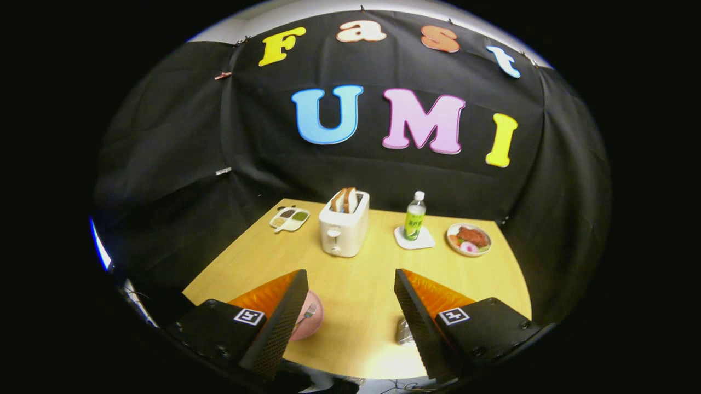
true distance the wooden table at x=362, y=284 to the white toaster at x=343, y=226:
0.20 m
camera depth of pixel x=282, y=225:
0.73 m
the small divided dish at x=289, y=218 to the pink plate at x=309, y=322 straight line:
0.55 m
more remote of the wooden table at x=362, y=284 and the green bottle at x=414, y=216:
the green bottle
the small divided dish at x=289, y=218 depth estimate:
0.78 m
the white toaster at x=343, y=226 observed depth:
0.51 m
